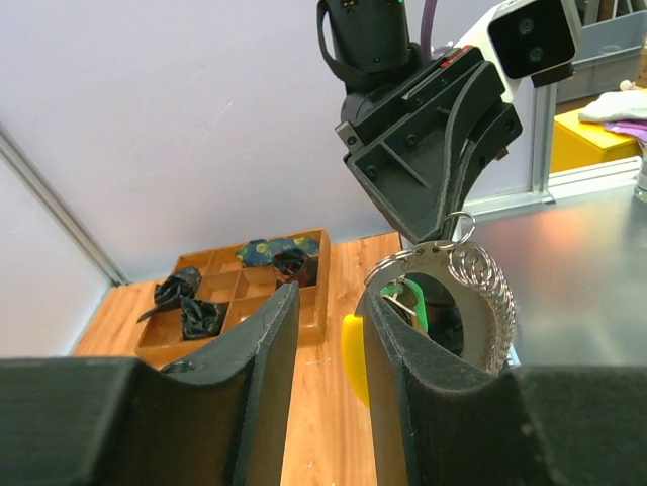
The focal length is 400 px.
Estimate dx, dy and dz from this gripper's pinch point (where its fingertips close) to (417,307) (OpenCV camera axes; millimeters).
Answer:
(42, 10, 37)

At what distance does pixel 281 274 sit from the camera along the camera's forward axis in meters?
0.715

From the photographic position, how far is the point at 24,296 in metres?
0.773

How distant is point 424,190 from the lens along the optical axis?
202 millimetres

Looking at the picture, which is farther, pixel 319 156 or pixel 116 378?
pixel 319 156

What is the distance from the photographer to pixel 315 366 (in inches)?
25.14

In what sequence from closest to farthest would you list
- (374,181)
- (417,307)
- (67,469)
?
(67,469) < (417,307) < (374,181)

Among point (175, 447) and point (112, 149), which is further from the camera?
point (112, 149)

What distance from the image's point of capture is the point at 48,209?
862 millimetres

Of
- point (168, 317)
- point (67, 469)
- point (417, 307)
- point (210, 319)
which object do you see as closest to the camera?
point (67, 469)

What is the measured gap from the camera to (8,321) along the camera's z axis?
2.400ft

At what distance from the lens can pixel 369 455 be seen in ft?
1.682

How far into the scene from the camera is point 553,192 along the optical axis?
0.800 meters

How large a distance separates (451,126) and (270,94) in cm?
58.5

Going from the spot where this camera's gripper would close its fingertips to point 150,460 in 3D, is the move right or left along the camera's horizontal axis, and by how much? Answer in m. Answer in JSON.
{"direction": "left", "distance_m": 0.017}

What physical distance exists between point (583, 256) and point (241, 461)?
0.742 metres

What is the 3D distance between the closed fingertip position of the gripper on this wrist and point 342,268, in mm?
653

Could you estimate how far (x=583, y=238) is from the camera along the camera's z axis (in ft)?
2.270

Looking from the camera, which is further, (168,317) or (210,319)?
(168,317)

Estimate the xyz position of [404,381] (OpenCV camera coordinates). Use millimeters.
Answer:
(13, 23, 68)

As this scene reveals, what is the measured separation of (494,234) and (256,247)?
1.546 ft

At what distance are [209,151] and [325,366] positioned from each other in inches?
18.85

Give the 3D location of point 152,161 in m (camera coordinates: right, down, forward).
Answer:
(-0.368, -0.176, 0.813)

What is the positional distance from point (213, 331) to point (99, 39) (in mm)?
538

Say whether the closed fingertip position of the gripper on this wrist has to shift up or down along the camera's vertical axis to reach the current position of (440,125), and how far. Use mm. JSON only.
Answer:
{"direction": "up", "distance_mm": 90}

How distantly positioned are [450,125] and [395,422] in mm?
178

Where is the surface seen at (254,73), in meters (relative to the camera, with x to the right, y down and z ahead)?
(-0.135, -0.309, 0.701)
